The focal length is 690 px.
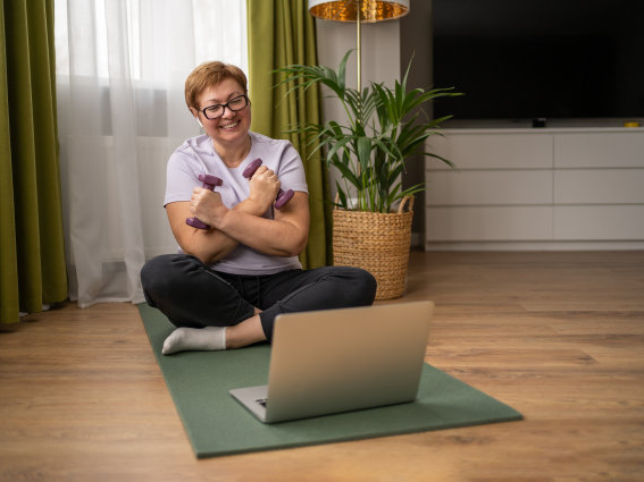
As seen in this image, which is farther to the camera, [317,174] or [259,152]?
[317,174]

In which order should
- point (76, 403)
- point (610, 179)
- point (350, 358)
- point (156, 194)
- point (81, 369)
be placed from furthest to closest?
point (610, 179) → point (156, 194) → point (81, 369) → point (76, 403) → point (350, 358)

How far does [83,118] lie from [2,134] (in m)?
0.55

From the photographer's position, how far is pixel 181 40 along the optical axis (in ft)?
9.53

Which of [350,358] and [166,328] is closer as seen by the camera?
[350,358]

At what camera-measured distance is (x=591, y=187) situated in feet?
13.9

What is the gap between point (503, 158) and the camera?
4.25m

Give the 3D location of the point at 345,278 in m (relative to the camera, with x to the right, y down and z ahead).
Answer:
(0.07, 0.10, 1.92)

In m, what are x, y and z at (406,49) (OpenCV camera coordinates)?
(0.57, -1.31, 4.69)

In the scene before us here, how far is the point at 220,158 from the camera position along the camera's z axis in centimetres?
203

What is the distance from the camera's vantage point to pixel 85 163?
273 centimetres

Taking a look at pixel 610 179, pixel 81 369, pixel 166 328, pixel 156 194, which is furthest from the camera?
pixel 610 179

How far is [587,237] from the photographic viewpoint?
4266 mm

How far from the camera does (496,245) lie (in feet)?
14.2

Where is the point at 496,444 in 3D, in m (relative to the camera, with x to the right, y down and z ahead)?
(0.31, 0.37, 1.24)

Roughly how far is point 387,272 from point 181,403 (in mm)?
1401

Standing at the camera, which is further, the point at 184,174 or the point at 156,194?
the point at 156,194

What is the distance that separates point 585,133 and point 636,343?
8.27 feet

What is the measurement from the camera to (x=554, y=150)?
424cm

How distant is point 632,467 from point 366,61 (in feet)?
8.58

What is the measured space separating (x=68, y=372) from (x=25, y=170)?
920mm

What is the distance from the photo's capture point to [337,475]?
112 centimetres

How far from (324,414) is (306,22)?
2.29m
